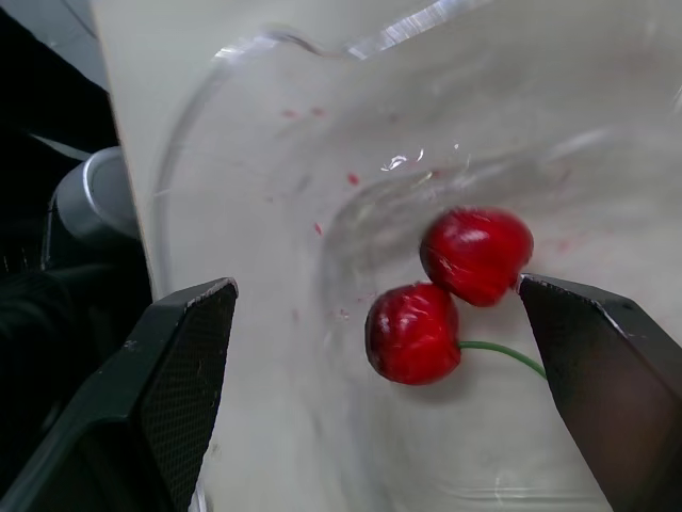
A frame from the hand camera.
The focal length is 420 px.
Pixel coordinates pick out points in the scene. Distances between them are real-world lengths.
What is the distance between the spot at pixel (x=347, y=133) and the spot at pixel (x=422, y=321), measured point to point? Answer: 7.9 centimetres.
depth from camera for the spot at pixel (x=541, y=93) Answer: 14.3 centimetres.
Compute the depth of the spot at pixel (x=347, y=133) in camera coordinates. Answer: 16.2 centimetres.
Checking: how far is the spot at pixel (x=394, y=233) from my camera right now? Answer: 15.4 centimetres.
